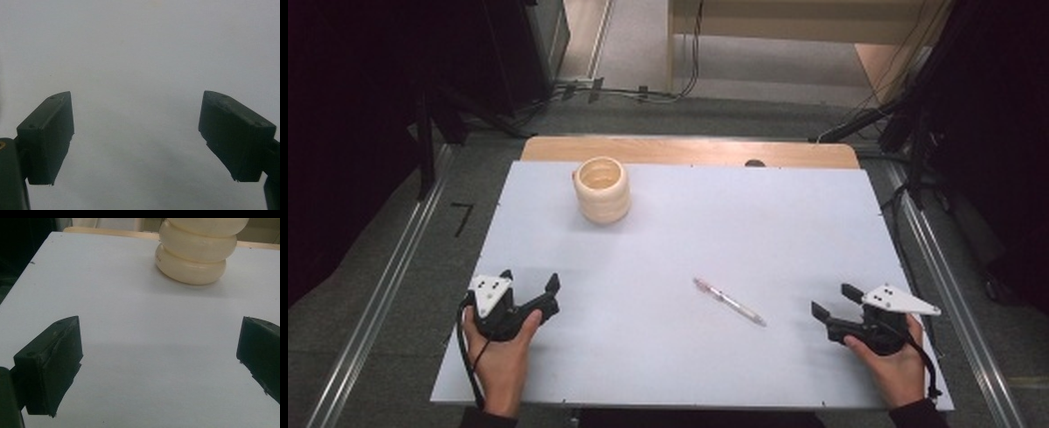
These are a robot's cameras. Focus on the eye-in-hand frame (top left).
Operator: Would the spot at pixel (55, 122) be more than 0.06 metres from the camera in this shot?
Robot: yep
